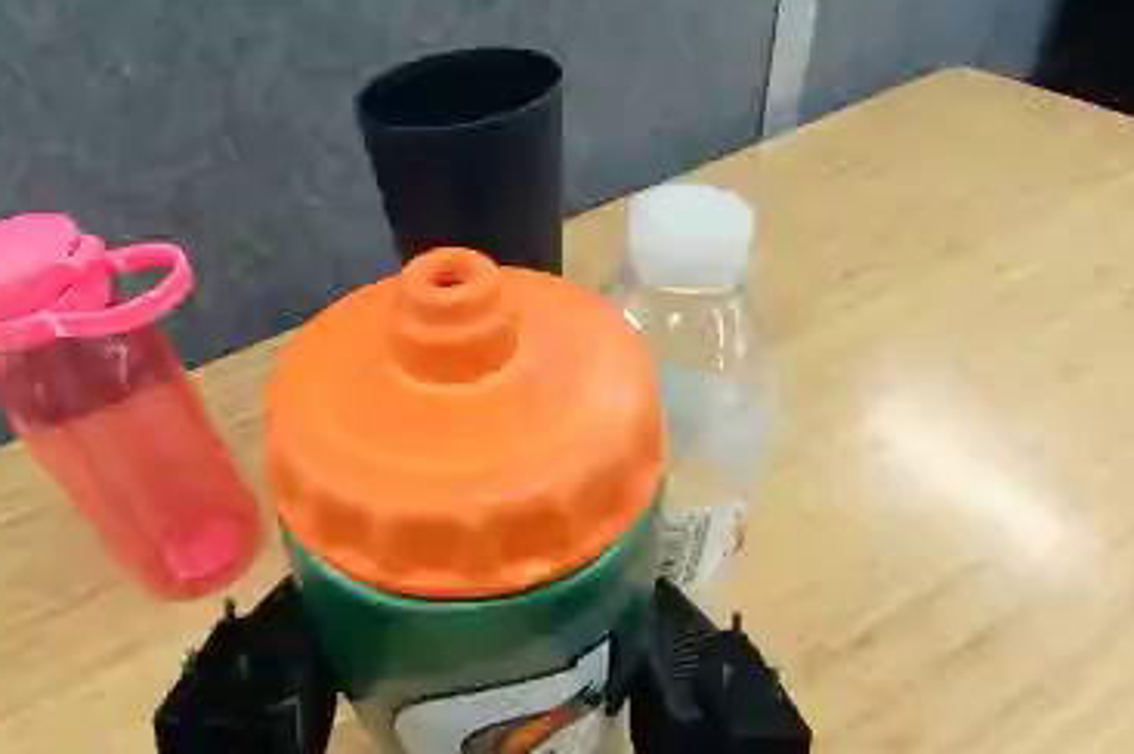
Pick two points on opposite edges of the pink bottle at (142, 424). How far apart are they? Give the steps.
Real size ≈ 16.7 cm
Edge pixels: (30, 215), (227, 583)
Size in the image = sqrt((227 - 30)^2 + (583 - 215)^2) = 417 px
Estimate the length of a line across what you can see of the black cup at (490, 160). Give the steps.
Real size ≈ 7.7 cm
Edge pixels: (372, 160), (560, 160)
Size in the image = 560 - 372 = 188 px
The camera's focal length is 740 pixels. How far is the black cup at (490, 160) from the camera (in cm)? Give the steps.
Depth = focal length * real size / size in the image = 740 * 7.7 / 188 = 30.3 cm
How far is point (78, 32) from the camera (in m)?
0.364
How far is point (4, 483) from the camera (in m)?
0.413
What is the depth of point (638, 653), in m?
0.141
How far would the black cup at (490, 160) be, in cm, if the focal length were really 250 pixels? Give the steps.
Depth = focal length * real size / size in the image = 250 * 7.7 / 188 = 10.2 cm
